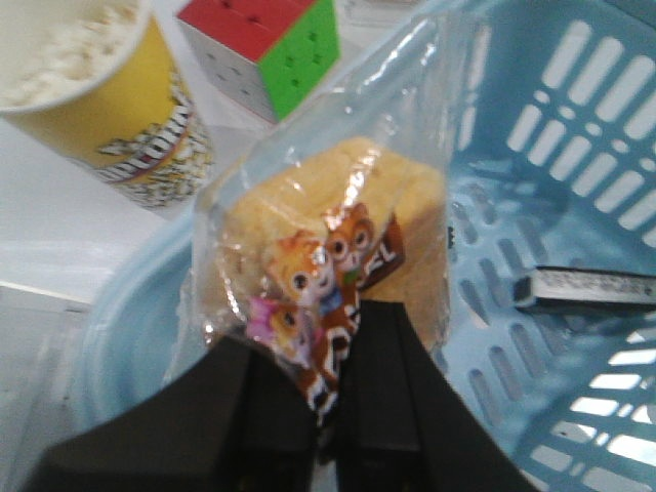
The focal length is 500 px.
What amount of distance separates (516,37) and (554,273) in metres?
0.143

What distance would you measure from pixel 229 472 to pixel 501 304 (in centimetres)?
32.6

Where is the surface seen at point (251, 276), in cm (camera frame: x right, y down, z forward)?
(-1.5, 1.0, 9.9)

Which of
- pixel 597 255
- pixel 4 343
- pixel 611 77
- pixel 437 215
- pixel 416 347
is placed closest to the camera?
pixel 416 347

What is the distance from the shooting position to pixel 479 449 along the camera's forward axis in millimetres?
72

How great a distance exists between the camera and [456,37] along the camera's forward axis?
0.571 feet

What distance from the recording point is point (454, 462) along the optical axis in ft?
0.223

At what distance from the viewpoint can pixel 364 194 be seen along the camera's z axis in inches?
4.50

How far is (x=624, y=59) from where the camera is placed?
0.263 m

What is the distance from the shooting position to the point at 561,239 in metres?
0.375

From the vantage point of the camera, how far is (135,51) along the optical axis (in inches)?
11.02

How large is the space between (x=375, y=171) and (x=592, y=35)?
0.214 m

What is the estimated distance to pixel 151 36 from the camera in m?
0.291

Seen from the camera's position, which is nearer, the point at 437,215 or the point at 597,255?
the point at 437,215

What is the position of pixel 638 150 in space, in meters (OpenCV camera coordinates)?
(0.182, -0.043, 0.298)

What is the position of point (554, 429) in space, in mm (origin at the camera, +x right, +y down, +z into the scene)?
(136, 125, 306)

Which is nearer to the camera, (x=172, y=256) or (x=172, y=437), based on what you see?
(x=172, y=437)

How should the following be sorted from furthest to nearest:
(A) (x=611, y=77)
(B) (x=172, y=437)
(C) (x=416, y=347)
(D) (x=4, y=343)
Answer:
(D) (x=4, y=343) > (A) (x=611, y=77) > (C) (x=416, y=347) > (B) (x=172, y=437)

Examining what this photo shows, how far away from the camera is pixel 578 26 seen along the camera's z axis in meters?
0.269

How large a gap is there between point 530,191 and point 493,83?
10.6 centimetres

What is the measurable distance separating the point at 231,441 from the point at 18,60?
30.2 centimetres

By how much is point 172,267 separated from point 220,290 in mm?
131

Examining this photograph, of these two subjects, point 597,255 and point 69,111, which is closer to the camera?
point 69,111
